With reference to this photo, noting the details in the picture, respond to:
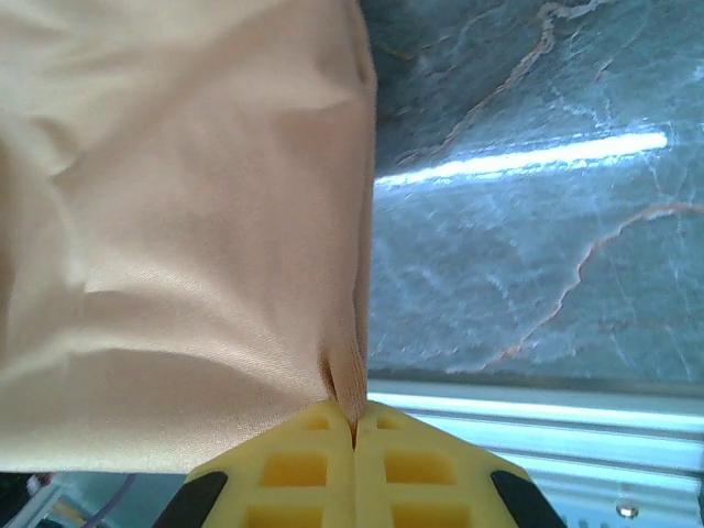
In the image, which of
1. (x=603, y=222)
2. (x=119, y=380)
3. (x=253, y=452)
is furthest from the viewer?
(x=119, y=380)

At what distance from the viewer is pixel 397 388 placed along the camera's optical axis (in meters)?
0.228

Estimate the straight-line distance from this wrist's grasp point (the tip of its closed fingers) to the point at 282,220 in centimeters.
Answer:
7.2

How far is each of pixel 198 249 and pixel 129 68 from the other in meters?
0.068

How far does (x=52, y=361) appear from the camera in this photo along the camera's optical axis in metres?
0.171

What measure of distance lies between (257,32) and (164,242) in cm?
8.1

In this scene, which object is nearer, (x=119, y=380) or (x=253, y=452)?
(x=253, y=452)

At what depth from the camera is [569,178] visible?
5.22 inches

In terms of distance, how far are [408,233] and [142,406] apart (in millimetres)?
116

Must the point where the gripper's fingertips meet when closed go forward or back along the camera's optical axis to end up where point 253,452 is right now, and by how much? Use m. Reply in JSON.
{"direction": "back", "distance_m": 0.025}

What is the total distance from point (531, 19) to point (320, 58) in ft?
0.189

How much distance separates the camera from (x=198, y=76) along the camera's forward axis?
142mm

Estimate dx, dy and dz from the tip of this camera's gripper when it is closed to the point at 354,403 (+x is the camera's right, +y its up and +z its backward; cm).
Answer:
(-0.1, 0.6, 0.7)

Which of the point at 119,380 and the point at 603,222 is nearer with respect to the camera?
the point at 603,222

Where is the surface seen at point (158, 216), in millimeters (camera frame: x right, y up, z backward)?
(-74, 17, -160)

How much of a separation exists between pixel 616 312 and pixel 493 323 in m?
0.045

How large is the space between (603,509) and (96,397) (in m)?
0.262

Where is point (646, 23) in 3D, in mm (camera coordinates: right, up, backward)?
(71, 58, -104)

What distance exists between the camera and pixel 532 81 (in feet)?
0.392

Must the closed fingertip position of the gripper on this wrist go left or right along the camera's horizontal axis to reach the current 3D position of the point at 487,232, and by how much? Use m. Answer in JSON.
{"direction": "right", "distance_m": 0.047}

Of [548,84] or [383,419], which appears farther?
[548,84]

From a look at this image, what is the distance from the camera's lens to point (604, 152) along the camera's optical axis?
0.409 feet

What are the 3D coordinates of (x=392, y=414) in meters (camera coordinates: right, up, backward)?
(0.007, -0.030, -0.083)

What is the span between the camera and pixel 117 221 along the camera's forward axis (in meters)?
0.165

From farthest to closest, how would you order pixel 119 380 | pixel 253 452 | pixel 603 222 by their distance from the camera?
pixel 119 380 → pixel 603 222 → pixel 253 452

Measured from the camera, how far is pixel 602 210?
13.5cm

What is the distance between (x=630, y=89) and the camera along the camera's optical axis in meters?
0.113
